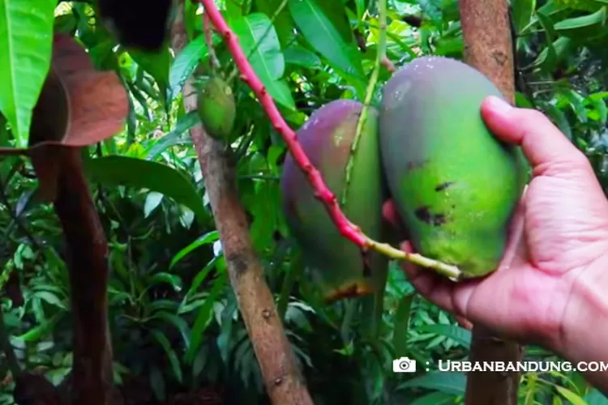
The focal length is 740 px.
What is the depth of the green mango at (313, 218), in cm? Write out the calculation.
Opposite edges: (325, 104), (341, 298)
True size ≈ 13.8 cm
Size in the image = √((341 - 325)² + (298 - 104)²) = 195 px
Distance from the camera = focal length · true size / size in the image = 740 · 13.8 / 195 = 52.4 cm
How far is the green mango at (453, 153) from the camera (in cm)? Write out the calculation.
Opposite edges: (415, 59), (492, 271)
True size ≈ 15.1 cm
Size in the image = √((492 - 415)² + (271 - 59)²) = 226 px
Distance from the camera = focal length · true size / size in the image = 740 · 15.1 / 226 = 49.4 cm
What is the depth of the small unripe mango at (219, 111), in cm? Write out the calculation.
Opposite edges: (216, 75), (216, 138)
True size ≈ 4.3 cm
Size in the image = 138 - 75 = 63 px
Distance from the camera = focal length · true size / size in the image = 740 · 4.3 / 63 = 50.5 cm
